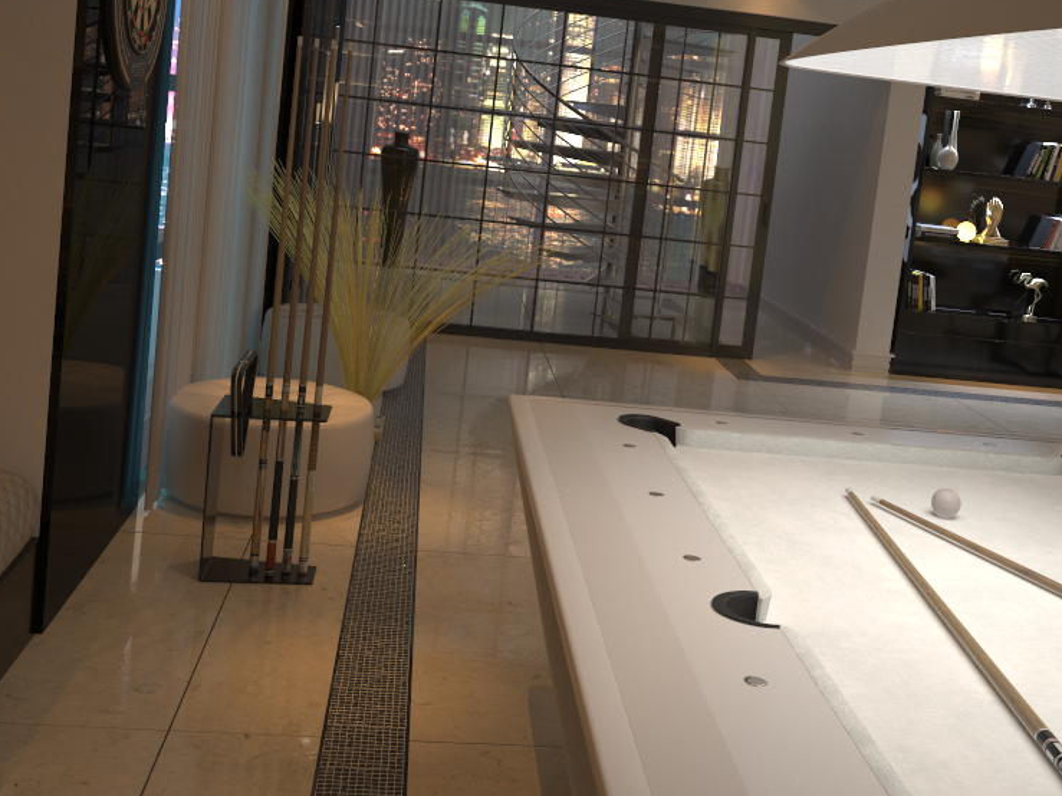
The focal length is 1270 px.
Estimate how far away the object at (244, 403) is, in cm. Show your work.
Opposite edges: (246, 353), (233, 456)
Real size ≈ 30.7 cm
Size in pixels = √((246 − 233)² + (456 − 353)²) = 104 px
Distance = focal length × real size ÷ size in pixels = 1270 × 30.7 ÷ 104 = 374.9 cm
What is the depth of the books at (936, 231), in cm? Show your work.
Opposite edges: (915, 230), (957, 234)
Real size ≈ 28.5 cm
Size in pixels = √((957 − 915)² + (234 − 230)²) = 42 px
Distance = focal length × real size ÷ size in pixels = 1270 × 28.5 ÷ 42 = 861.8 cm
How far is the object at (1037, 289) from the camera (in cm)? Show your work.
Opposite edges: (1028, 272), (1032, 321)
Real size ≈ 33.2 cm
Size in pixels = √((1032 − 1028)² + (321 − 272)²) = 49 px
Distance = focal length × real size ÷ size in pixels = 1270 × 33.2 ÷ 49 = 860.5 cm
